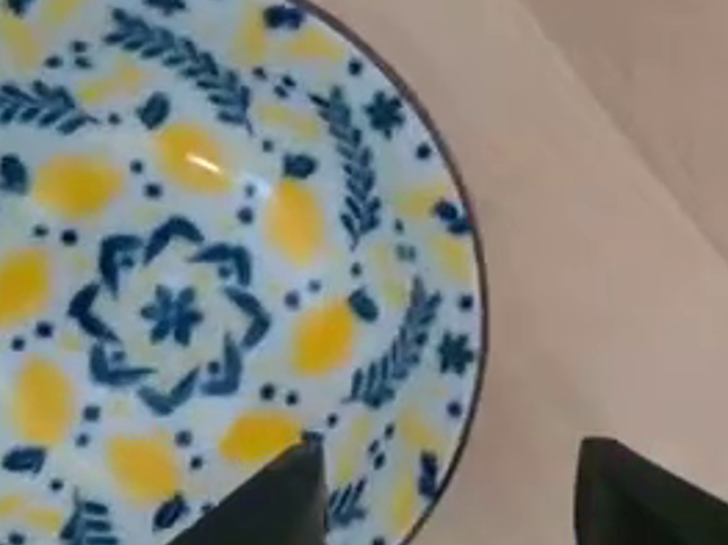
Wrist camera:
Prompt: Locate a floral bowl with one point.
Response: (125, 294)

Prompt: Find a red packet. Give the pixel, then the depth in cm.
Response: I don't see any red packet in this image.

